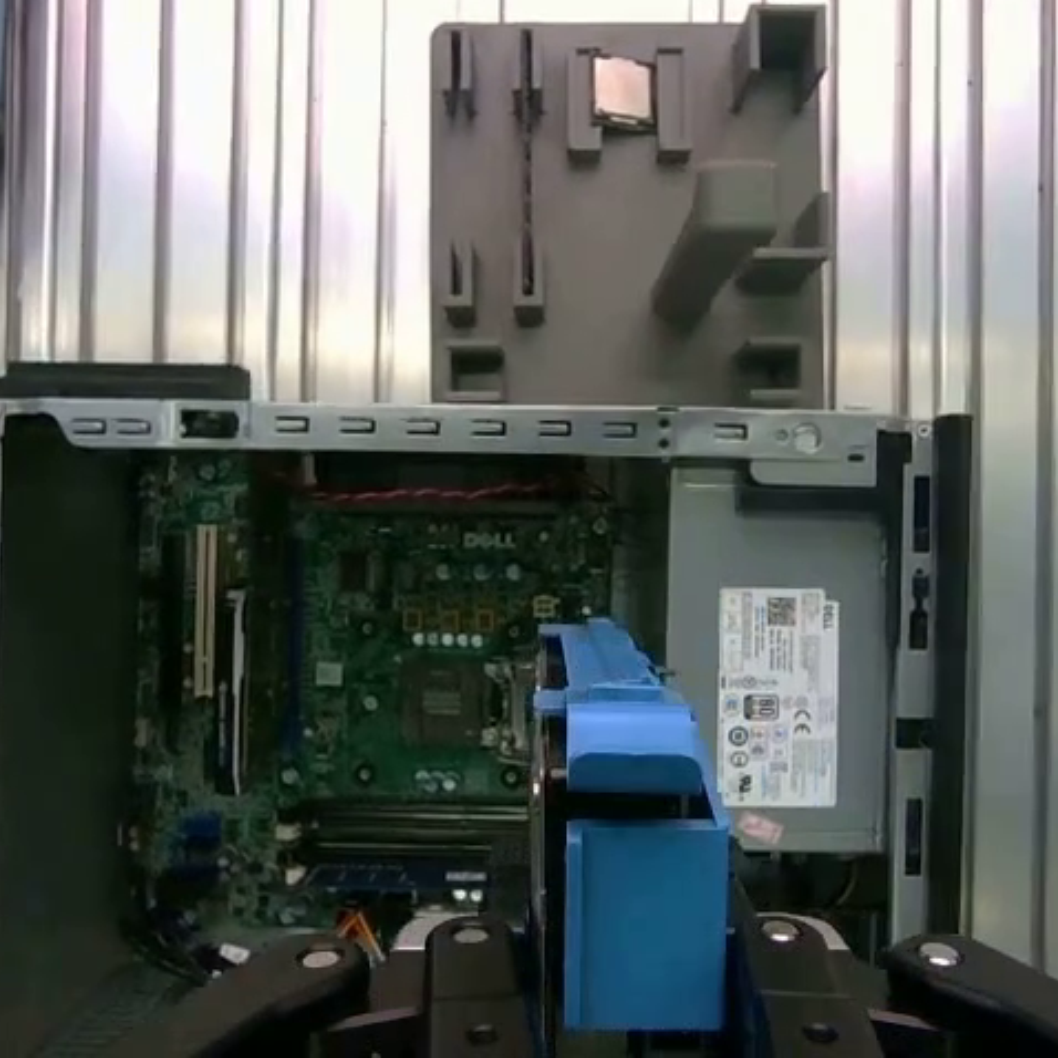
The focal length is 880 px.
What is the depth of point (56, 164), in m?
0.471
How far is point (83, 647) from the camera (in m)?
0.377
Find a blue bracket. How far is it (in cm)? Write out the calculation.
Pixel: (649, 879)
Edge pixels: (568, 833), (726, 818)
Apparent span = sqrt((726 - 568)^2 + (833 - 818)^2) = 159 px
True span: about 2.1 cm
Depth = focal length * true span / apparent span = 880 * 2.1 / 159 = 11.6 cm
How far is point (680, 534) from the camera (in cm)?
31.2
